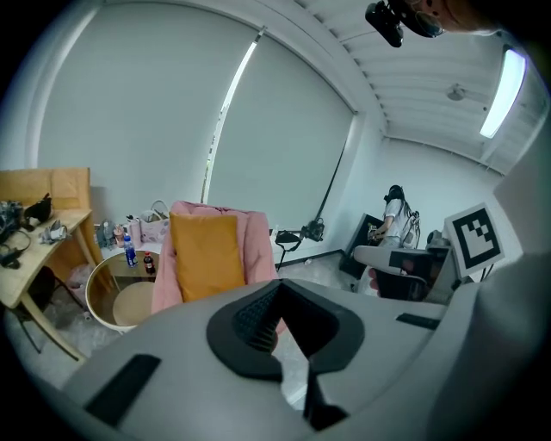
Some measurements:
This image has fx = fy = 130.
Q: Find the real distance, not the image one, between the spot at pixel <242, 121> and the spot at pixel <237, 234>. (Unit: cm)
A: Approximately 91.7 centimetres.
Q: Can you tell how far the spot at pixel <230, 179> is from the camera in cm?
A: I'd estimate 107.7 centimetres.
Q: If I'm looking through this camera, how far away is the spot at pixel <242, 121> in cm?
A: Somewhere near 90.6 centimetres.
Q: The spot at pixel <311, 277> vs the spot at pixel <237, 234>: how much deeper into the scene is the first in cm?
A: by 83.7 centimetres
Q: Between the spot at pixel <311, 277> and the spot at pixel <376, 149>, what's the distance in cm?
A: Around 254.4 centimetres.
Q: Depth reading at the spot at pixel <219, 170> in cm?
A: 98.9 centimetres or so.
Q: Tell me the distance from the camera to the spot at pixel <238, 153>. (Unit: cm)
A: 101.9 centimetres, roughly.
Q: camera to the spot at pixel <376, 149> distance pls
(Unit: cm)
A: Around 191.3 centimetres.
